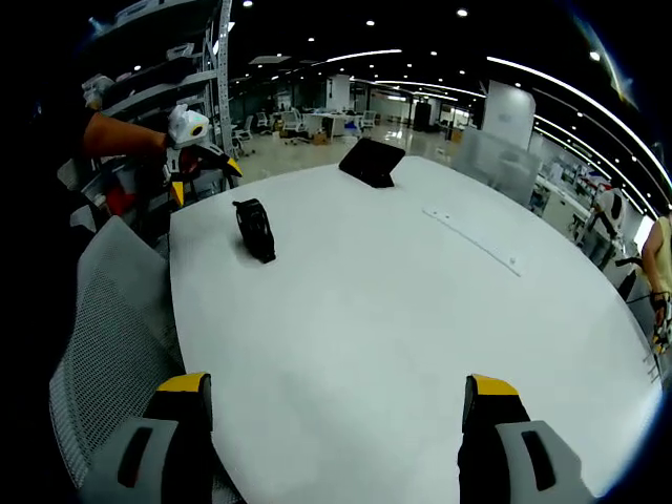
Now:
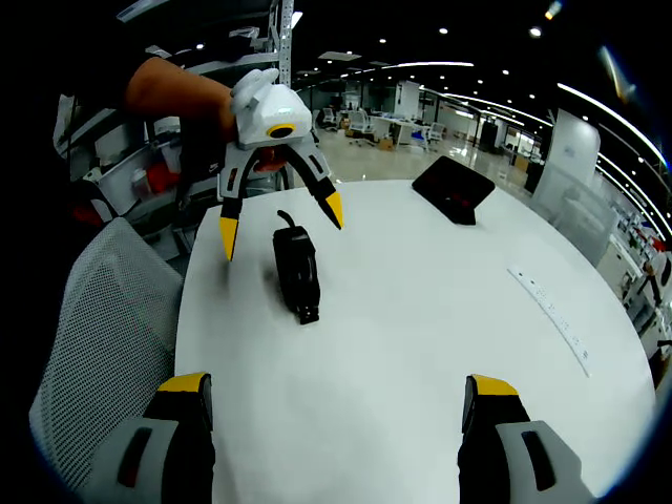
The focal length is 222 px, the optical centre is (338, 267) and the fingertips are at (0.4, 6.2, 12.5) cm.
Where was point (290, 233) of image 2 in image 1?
[246, 203]
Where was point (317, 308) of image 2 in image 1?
[273, 251]
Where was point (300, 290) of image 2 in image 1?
[260, 238]
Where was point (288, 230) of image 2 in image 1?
[244, 203]
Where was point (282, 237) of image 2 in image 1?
[245, 206]
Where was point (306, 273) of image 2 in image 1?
[262, 225]
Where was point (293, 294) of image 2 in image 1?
[255, 242]
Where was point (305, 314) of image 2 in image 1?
[265, 257]
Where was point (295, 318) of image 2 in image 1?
[259, 261]
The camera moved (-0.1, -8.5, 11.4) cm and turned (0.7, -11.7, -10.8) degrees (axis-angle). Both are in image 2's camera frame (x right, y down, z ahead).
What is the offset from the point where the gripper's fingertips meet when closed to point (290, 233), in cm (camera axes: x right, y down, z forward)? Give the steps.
Same point in image 1: (246, 203)
Lens distortion: too large to triangulate
Depth ≈ 26.0 cm
Right of the camera ≈ -5.8 cm
Down from the camera ≈ -4.0 cm
From the fingertips = (right, down, depth) − fingertips = (-5.8, -4.0, 26.0) − (0.4, 6.2, 12.5) = (-6.2, -10.2, 13.5) cm
Would closing now pinch that exact spot? no
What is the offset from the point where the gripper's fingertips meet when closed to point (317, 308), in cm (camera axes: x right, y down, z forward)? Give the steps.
Same point in image 1: (273, 251)
Lens distortion: small
Without the rotation = (273, 251) rotated by (-0.7, 11.7, 10.8) degrees = (324, 247)
Shift in y = 247 − 308 = -61 px
Pixels from centre = 247 − 267 = -20 px
Depth = (focal length × move down − pixels from centre × move ahead) / shift = (222 × (-8.5) − (-20) × 11.4) / (-61) = (-1887 − (-228)) / (-61) = -1659 / (-61) = 27.2 cm
Right of the camera ≈ -2.7 cm
Down from the camera ≈ 5.2 cm
From the fingertips = (right, down, depth) − fingertips = (-2.7, 5.2, 27.2) − (0.4, 6.2, 12.5) = (-3.1, -1.0, 14.7) cm
Would closing now pinch that exact spot? no
